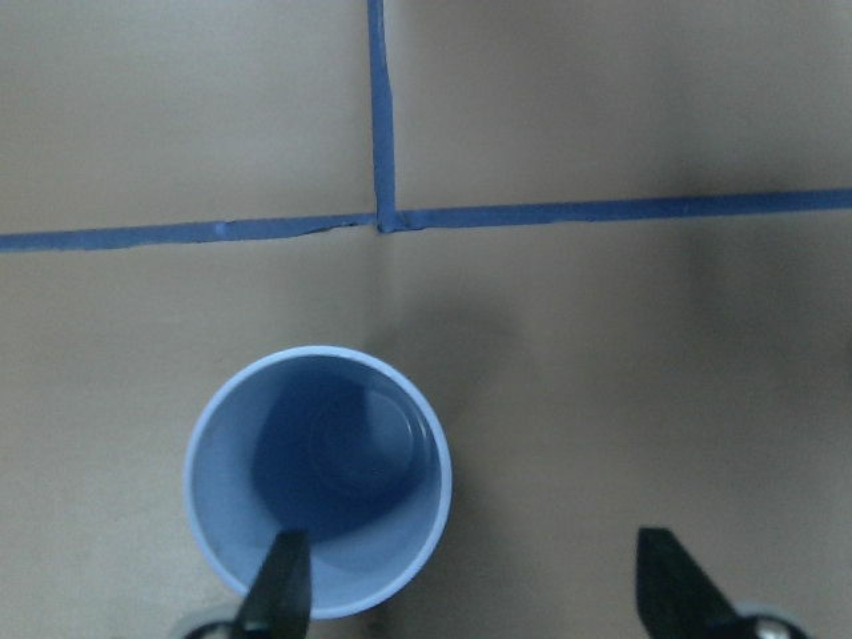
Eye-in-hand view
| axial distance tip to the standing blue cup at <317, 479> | 10.8 cm. |
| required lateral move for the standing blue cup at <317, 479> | Left. |
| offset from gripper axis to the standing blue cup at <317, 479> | 6.2 cm left / 2.3 cm down. |
